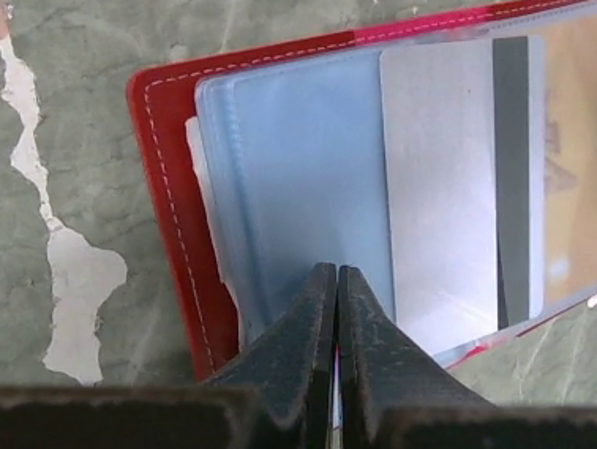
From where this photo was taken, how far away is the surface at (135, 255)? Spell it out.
One hundred forty-two millimetres

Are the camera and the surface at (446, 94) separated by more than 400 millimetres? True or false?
False

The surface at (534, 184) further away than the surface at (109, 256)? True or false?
True

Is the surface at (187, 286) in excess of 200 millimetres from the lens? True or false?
False

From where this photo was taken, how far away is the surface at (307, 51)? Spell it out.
One hundred forty-five millimetres

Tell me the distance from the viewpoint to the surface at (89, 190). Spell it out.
One hundred thirty-five millimetres

